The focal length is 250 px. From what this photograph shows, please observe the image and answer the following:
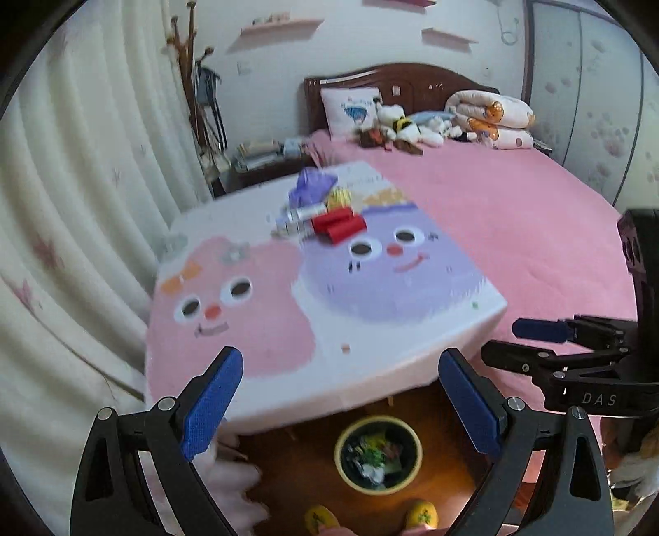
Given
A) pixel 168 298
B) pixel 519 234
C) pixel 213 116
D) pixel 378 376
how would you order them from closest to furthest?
pixel 378 376 → pixel 168 298 → pixel 519 234 → pixel 213 116

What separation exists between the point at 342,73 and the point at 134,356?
1.976 metres

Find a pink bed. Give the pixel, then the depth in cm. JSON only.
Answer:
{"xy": [514, 215], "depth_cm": 83.0}

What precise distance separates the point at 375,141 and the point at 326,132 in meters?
0.406

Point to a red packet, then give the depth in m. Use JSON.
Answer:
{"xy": [339, 226], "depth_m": 0.531}

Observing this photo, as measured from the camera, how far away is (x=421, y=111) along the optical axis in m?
1.581

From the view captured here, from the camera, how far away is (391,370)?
0.351 m

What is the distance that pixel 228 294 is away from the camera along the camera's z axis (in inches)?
18.41

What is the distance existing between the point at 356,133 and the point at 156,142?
1.118 meters

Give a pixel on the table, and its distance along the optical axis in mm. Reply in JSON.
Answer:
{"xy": [288, 330], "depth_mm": 405}

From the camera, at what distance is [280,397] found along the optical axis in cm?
33.0

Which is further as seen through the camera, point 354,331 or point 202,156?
point 202,156

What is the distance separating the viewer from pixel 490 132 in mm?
1306

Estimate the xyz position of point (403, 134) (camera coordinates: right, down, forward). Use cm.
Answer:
(37.7, -82.0, 124.3)

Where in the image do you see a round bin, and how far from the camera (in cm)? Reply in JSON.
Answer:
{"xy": [377, 454], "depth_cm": 63.4}

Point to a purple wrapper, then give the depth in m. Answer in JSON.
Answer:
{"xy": [311, 188], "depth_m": 0.634}

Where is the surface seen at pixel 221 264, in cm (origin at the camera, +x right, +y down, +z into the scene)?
(-26.1, -2.8, 52.8)

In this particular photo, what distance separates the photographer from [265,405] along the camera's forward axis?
323mm

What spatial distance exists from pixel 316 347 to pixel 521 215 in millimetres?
998

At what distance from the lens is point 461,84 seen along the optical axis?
142.8 centimetres

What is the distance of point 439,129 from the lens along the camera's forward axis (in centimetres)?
140.1

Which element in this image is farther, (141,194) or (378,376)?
(141,194)
